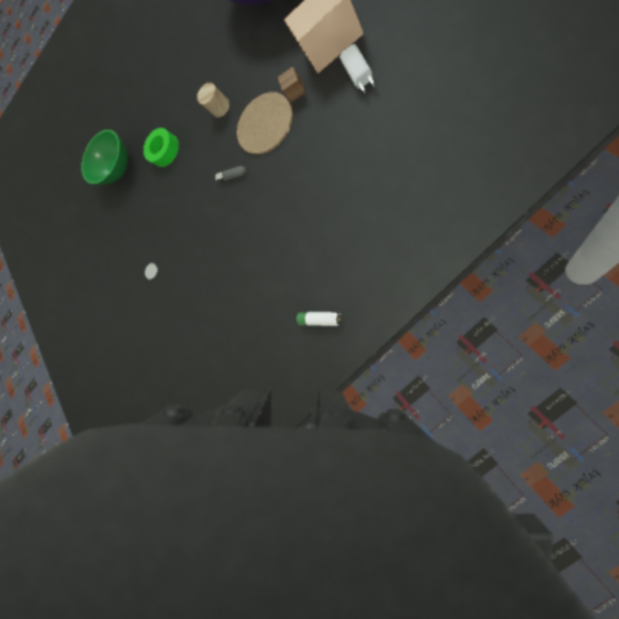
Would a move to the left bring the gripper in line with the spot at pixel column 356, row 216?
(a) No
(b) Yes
a
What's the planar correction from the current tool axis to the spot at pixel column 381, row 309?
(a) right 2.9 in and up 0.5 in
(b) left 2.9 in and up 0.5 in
a
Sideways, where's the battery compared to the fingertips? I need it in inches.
right 0.2 in
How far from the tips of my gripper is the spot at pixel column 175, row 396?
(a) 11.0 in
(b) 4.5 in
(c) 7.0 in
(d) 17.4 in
d
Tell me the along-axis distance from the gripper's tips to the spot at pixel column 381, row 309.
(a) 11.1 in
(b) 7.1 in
a
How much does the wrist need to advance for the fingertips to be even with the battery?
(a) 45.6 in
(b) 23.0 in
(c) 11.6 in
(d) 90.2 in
c
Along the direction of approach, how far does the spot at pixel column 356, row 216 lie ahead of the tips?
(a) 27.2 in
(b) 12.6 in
b
